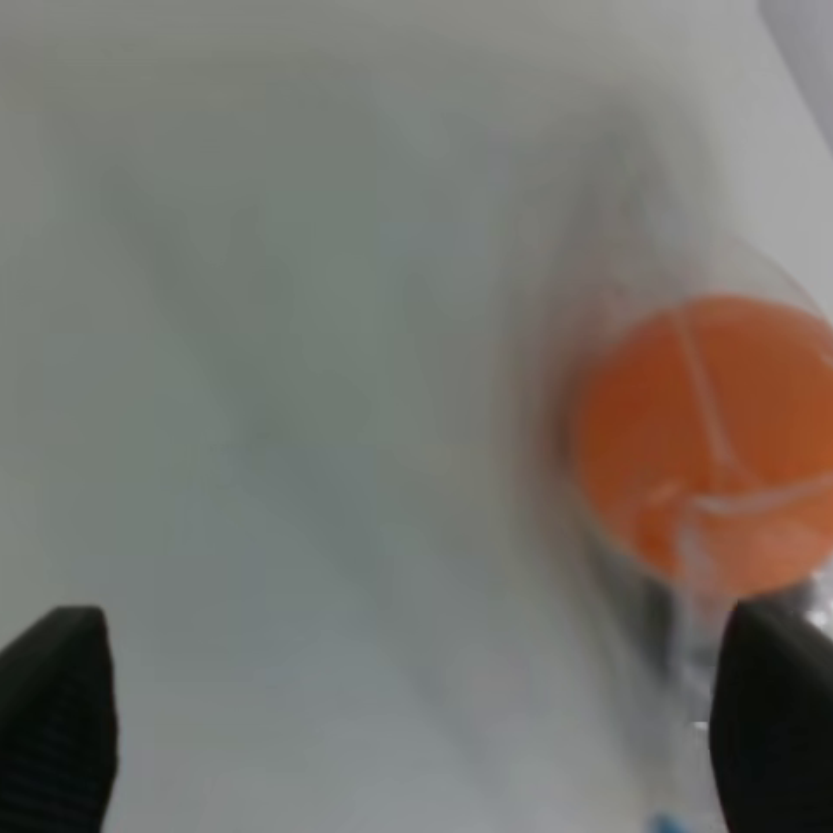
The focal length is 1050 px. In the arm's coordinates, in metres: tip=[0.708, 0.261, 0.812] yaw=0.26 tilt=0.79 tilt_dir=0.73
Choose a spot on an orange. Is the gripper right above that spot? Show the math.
Orange: at (731, 434)
Where the gripper would land: (146, 590)
Offset right in the picture ~ 0.126 m
Offset up in the picture ~ 0.019 m
Picture right, in the arm's axes = (cos(yaw), sin(yaw)) = (cos(0.26), sin(0.26)) = (0.966, 0.257)
Picture up, in the arm's axes = (-sin(yaw), cos(yaw)) = (-0.257, 0.966)
Move = offset right * picture right + offset up * picture up = 0.126 * (0.966, 0.257) + 0.019 * (-0.257, 0.966) = (0.117, 0.051) m
New position = tip + move = (0.708, 0.261) + (0.117, 0.051) = (0.825, 0.312) m
Length of the move = sqrt(0.117**2 + 0.051**2) = 0.128 m
Lined up (within 0.02 m)? 0.128 >= 0.02, so no
